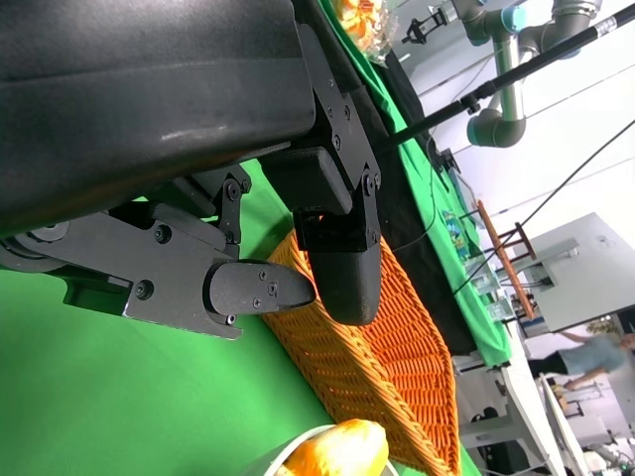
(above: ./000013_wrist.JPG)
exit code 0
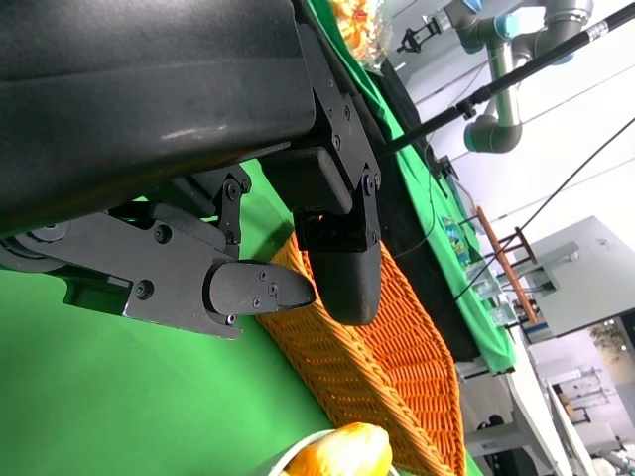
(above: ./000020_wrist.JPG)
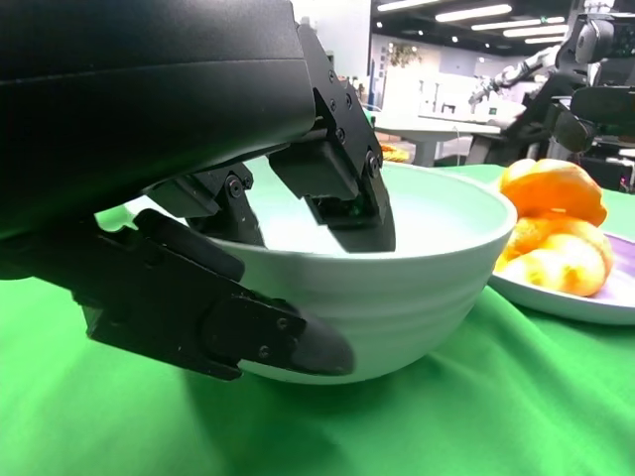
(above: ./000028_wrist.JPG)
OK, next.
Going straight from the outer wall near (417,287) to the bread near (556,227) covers 9.9 in.
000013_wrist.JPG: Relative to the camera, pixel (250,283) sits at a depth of 5.0 in.
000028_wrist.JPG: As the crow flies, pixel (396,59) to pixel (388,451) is 204.3 in.
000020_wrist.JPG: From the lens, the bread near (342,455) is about 7.6 in away.
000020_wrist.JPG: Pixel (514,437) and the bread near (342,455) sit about 49.3 in from each other.
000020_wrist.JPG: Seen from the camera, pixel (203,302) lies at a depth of 4.0 in.
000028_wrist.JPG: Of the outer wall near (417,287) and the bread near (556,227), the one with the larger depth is the bread.
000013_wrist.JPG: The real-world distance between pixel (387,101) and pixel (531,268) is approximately 36.6 in.
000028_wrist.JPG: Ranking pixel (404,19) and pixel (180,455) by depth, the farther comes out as pixel (404,19).
